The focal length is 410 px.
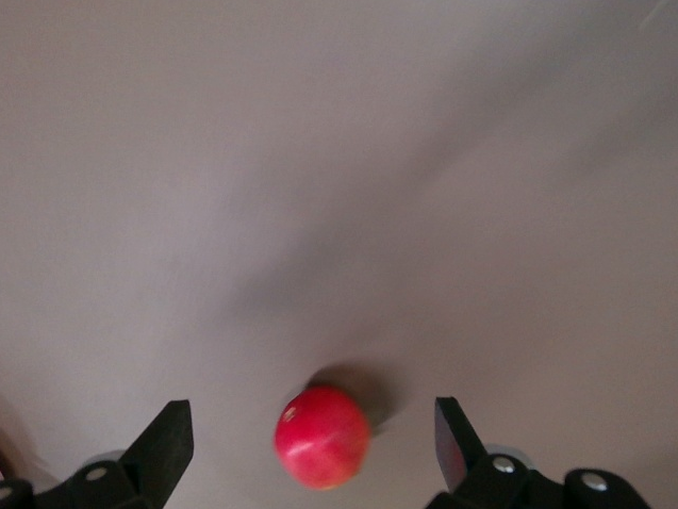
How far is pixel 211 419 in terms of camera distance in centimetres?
41.0

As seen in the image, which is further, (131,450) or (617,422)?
(617,422)

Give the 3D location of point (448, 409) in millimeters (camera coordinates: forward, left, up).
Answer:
(137, -37, -52)

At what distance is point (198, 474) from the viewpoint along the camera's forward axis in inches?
17.53

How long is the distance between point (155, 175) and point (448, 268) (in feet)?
0.779

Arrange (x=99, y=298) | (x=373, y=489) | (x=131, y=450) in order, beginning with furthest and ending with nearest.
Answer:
(x=373, y=489), (x=99, y=298), (x=131, y=450)

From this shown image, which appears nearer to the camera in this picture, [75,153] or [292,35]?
[292,35]

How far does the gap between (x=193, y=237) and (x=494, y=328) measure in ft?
0.832

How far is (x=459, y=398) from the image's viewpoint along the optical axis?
1.174 feet

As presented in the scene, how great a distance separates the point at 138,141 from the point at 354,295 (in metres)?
0.204

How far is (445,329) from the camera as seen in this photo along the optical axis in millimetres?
335

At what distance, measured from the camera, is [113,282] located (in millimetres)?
363

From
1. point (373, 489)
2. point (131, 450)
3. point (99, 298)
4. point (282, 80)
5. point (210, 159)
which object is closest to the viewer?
point (131, 450)

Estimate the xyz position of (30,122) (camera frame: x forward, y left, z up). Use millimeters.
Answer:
(318, 239, 102)

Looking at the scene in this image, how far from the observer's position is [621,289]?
298 millimetres

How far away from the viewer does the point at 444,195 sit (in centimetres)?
29.2

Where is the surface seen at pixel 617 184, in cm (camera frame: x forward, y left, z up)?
(27.1, -18.5, 4.6)

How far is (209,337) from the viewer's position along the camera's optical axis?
371mm

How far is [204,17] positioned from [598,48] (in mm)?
248

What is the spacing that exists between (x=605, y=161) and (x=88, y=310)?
43.7cm

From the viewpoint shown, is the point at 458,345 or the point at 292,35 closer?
the point at 292,35

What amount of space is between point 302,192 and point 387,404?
0.203 m

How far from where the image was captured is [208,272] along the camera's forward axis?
1.135ft
